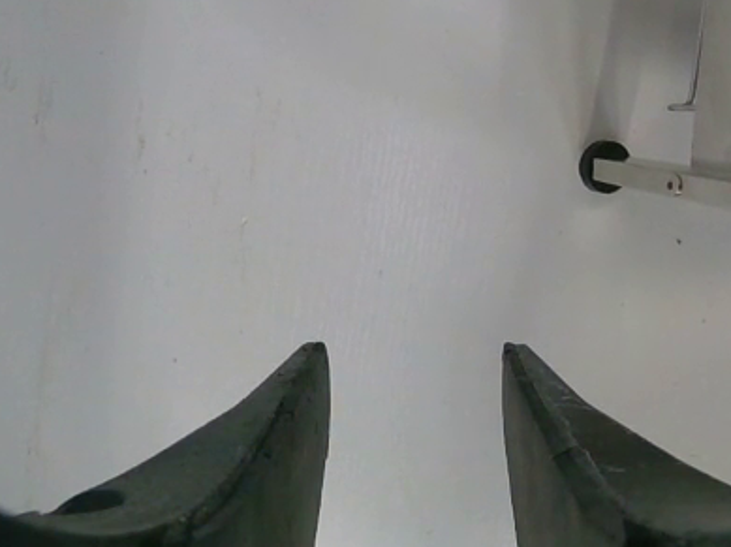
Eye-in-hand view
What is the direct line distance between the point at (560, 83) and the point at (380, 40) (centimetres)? 8.3 centimetres
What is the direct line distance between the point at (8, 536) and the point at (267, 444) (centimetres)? 5.4 centimetres
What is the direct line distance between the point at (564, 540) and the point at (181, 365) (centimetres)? 23.4 centimetres
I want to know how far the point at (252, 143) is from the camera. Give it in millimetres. 282 millimetres
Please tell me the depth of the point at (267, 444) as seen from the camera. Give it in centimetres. 9.4 centimetres
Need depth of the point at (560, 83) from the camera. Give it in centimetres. 31.1 centimetres
